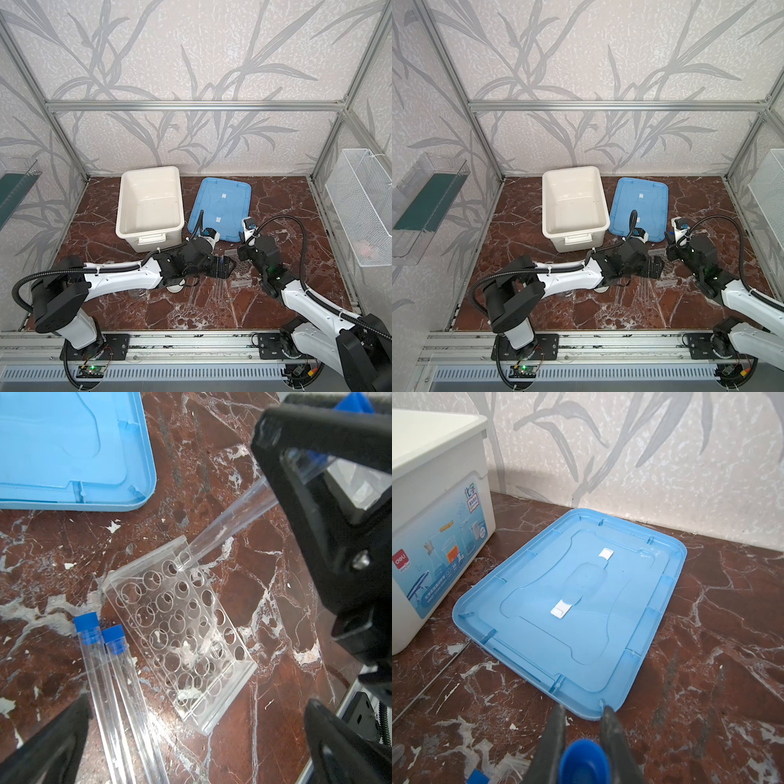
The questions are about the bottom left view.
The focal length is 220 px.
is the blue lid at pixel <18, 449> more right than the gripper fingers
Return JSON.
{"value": false}

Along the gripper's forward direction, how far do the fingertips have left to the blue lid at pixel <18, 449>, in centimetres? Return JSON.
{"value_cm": 13.2}

